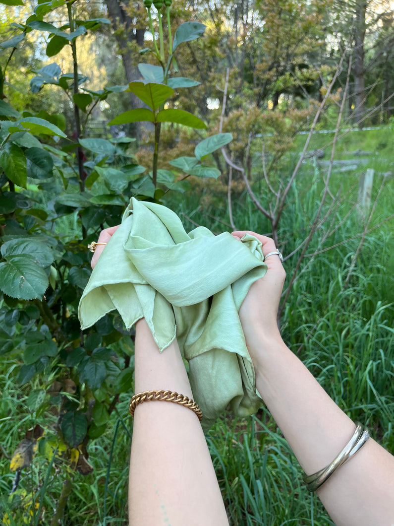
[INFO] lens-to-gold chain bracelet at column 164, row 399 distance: 450 mm
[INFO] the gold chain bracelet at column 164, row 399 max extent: 58 mm
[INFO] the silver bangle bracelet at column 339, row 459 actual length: 75 mm
